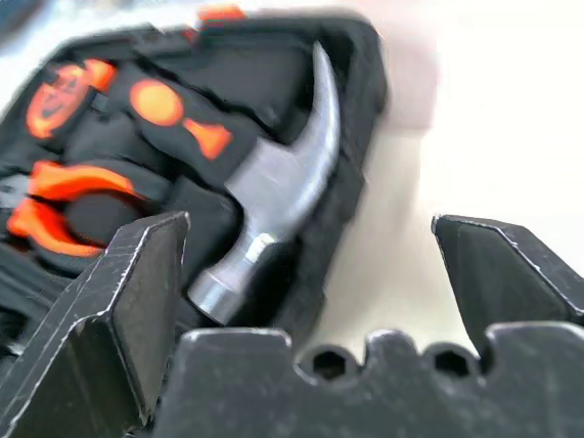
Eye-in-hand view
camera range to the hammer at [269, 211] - 5.6 inches
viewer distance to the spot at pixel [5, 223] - 8.4 inches
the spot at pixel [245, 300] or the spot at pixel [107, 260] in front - the spot at pixel [107, 260]
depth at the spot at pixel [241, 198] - 5.9 inches
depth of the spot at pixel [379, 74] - 5.7 inches
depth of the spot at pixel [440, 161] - 5.9 inches
